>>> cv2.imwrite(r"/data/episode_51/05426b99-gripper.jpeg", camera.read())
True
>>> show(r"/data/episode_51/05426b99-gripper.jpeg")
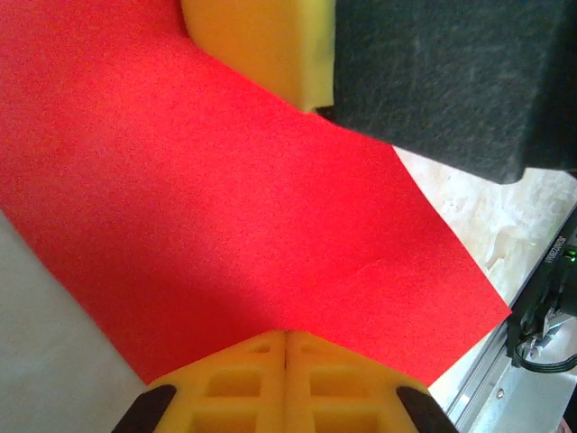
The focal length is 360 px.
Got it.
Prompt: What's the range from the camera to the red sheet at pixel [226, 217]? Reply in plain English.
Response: 7.8 cm.

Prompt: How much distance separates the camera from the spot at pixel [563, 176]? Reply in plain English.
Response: Its depth is about 31.3 cm.

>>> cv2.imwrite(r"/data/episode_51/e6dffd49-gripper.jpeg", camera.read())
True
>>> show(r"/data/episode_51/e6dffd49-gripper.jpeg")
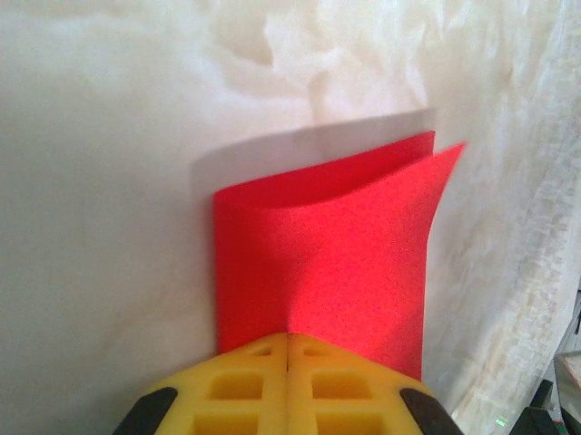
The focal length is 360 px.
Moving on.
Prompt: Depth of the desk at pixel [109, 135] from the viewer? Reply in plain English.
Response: It's 5.7 cm away.

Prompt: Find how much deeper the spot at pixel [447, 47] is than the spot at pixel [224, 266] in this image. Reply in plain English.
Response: 4.8 cm behind.

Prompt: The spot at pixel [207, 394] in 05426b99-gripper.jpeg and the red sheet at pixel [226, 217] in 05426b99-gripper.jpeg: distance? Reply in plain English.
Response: 3.5 cm or so.

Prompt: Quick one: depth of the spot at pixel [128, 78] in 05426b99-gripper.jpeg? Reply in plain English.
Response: I'd estimate 6.7 cm.

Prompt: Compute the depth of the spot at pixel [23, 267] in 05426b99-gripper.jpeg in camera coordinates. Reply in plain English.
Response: Somewhere near 6.6 cm.

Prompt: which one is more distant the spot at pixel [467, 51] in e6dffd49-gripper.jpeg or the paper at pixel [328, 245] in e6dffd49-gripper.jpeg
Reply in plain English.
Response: My answer is the spot at pixel [467, 51] in e6dffd49-gripper.jpeg.

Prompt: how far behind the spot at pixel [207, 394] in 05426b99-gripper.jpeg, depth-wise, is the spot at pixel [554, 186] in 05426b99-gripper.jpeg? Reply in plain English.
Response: By about 23.5 cm.

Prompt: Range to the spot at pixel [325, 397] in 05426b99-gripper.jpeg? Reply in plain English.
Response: Approximately 6.1 cm.

